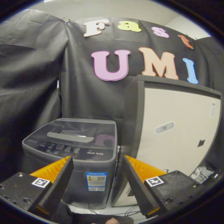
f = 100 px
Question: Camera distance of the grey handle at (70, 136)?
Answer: approx. 37.3 centimeters

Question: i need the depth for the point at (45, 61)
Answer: approx. 47.5 centimeters

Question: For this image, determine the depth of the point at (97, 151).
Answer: approx. 30.3 centimeters

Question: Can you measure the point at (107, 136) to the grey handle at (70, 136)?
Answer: approx. 15.1 centimeters

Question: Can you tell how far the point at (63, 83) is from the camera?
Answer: approx. 66.0 centimeters

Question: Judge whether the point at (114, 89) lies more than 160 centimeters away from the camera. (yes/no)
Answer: no

